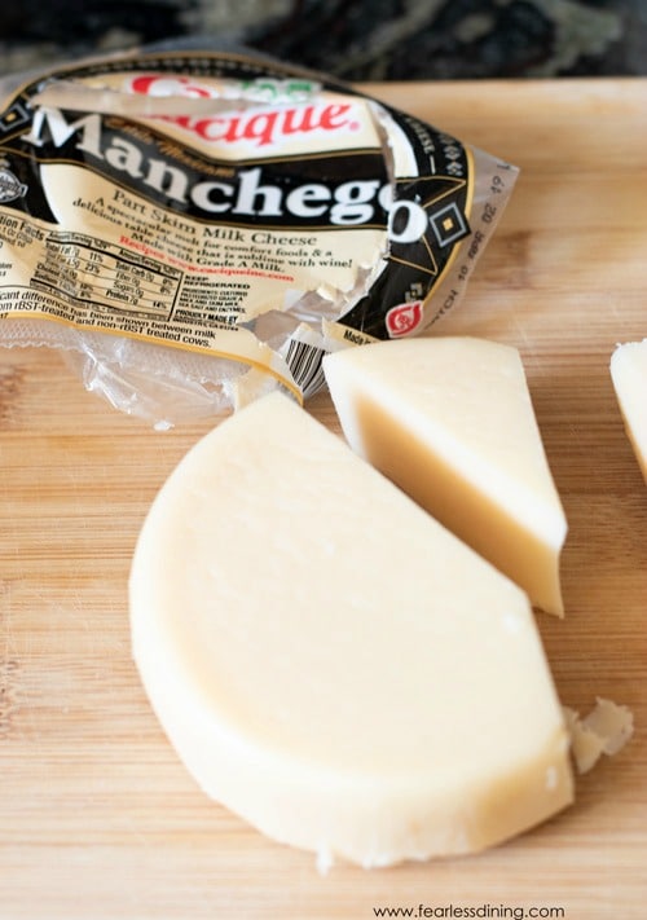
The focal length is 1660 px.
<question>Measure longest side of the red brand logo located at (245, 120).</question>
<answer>Approximately 2.2 inches</answer>
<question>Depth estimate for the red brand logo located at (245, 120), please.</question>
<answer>Approximately 16.4 inches</answer>
